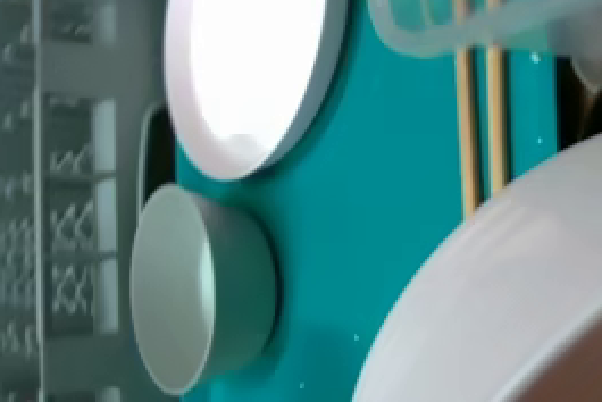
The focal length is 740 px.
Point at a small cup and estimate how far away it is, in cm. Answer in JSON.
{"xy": [194, 298], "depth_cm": 48.0}
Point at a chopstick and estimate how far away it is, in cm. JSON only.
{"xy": [466, 85], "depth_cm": 29.7}
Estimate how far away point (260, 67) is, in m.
0.427
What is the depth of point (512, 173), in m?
0.283
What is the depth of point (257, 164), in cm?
40.8
